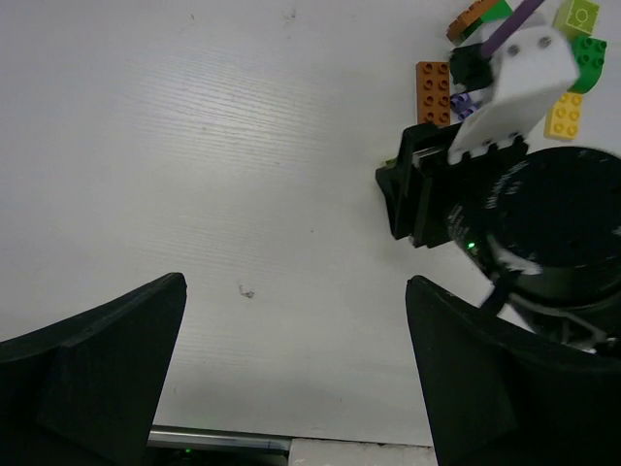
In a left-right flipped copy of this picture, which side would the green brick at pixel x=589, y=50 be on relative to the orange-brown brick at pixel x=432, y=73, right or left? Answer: Left.
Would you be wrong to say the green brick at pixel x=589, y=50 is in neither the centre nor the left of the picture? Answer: No.
